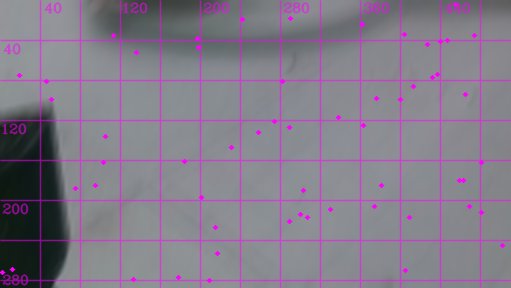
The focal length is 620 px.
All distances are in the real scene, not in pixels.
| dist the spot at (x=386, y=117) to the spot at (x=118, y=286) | 135 millimeters |
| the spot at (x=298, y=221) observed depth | 235 millimeters |
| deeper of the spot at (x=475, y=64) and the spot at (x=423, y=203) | The spot at (x=475, y=64) |
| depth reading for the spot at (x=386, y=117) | 277 millimeters |
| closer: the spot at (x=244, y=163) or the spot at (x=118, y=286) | The spot at (x=118, y=286) |
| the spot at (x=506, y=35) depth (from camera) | 326 millimeters |
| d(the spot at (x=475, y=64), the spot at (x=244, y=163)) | 135 millimeters |
